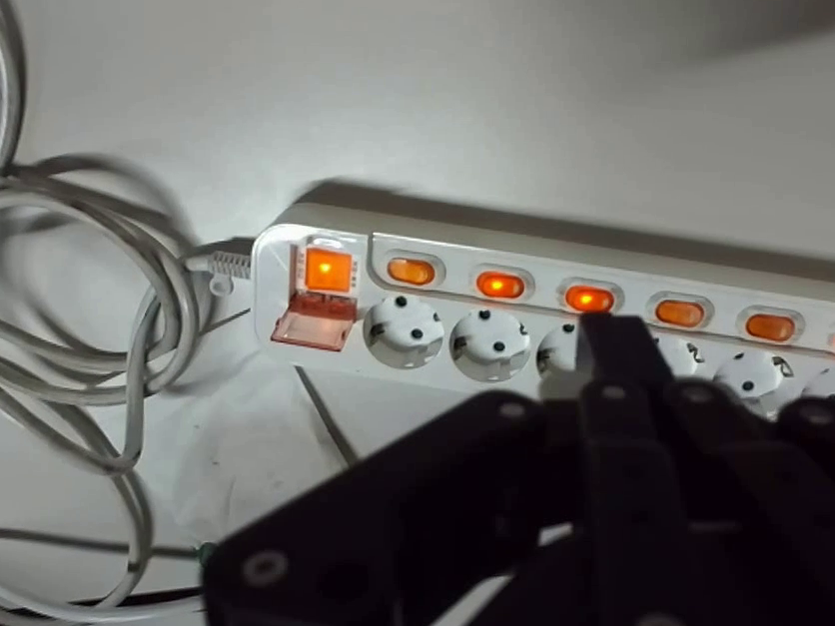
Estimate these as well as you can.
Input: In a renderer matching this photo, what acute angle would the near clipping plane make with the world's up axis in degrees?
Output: ~64°.
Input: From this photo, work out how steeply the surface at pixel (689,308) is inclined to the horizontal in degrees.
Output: ~1°.
